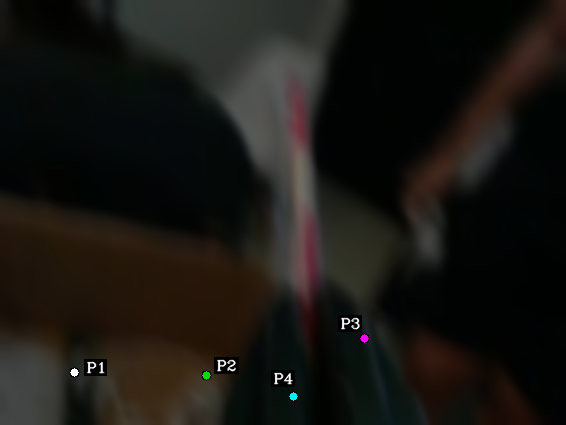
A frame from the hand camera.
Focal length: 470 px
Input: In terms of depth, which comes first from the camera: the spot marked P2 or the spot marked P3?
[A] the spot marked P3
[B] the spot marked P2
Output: [A] the spot marked P3
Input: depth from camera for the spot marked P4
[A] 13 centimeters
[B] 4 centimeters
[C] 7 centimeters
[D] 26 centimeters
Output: [C] 7 centimeters
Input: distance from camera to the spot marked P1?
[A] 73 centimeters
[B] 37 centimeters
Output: [B] 37 centimeters
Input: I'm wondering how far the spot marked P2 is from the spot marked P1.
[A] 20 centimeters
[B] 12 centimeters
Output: [B] 12 centimeters
